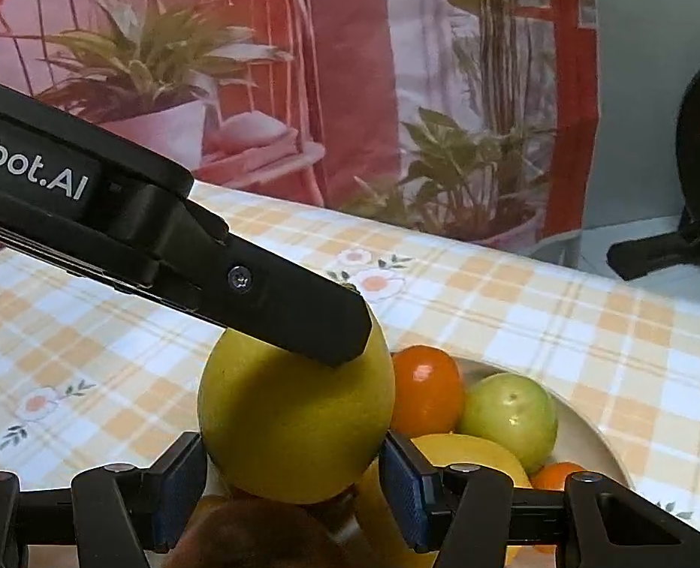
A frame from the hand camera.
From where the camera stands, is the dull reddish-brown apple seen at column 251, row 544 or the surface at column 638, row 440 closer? The dull reddish-brown apple seen at column 251, row 544.
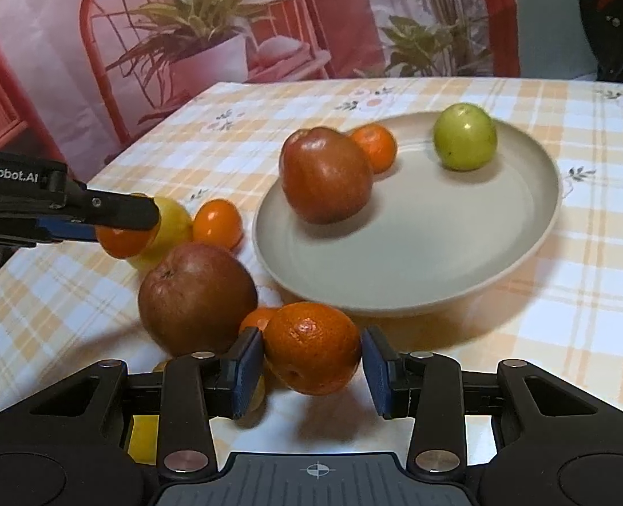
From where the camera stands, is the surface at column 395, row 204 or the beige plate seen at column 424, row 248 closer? The beige plate seen at column 424, row 248.
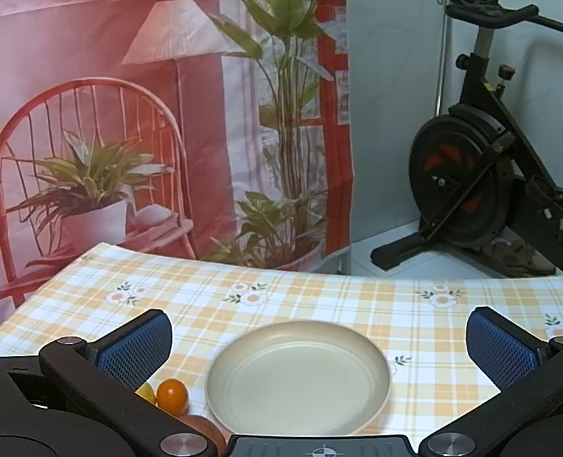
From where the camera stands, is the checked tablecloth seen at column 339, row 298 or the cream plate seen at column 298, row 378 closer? The cream plate.
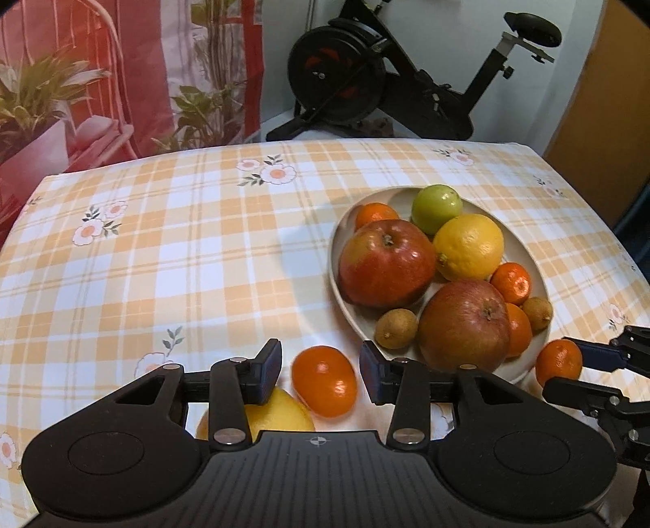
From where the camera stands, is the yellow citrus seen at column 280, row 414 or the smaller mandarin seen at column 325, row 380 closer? The yellow citrus.
